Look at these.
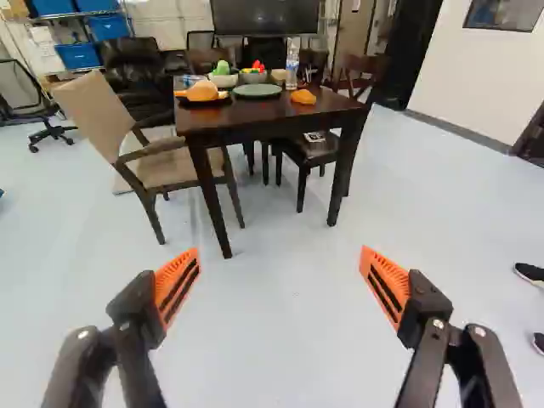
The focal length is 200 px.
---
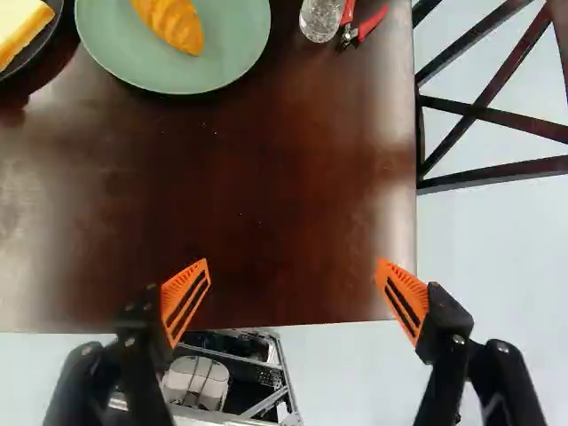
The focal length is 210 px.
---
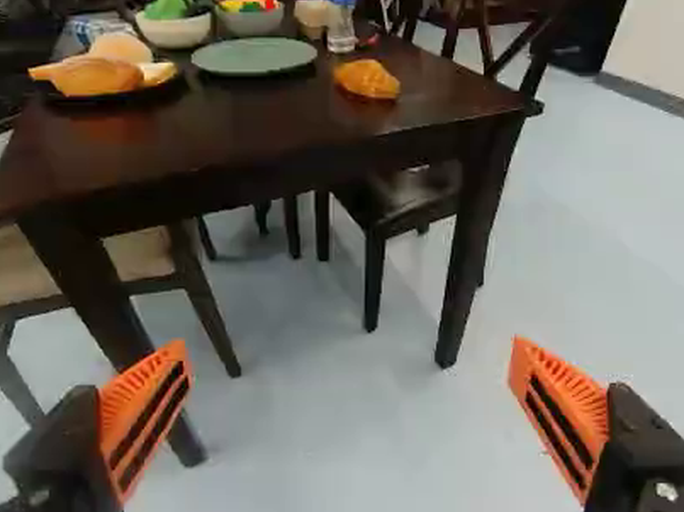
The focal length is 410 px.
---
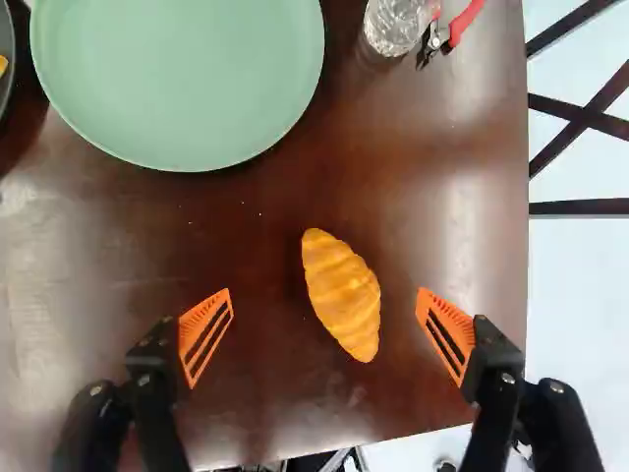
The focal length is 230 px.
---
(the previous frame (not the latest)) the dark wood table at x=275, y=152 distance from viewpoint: 54 cm
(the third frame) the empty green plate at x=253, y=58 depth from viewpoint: 85 cm
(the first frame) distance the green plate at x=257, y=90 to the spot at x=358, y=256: 103 cm
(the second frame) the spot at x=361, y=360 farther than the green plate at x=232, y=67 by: 77 cm
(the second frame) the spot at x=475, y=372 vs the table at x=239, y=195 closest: the spot at x=475, y=372
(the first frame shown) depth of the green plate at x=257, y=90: 103 cm
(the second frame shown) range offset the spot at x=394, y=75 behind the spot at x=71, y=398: 27 cm
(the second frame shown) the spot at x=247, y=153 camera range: 30 cm
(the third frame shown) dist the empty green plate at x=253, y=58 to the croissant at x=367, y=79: 31 cm
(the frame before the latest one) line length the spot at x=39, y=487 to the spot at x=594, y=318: 141 cm
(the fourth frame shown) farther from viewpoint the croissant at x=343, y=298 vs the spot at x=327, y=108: the spot at x=327, y=108
